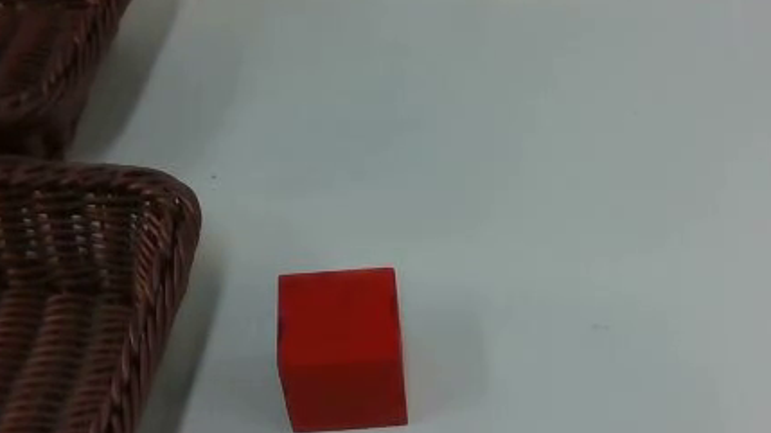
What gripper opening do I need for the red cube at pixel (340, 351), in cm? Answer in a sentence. From the image, the width of the red cube at pixel (340, 351) is estimated at 4.9 centimetres.
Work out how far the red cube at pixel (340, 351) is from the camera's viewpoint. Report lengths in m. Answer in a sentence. Looking through the camera, the red cube at pixel (340, 351) is about 0.432 metres away.
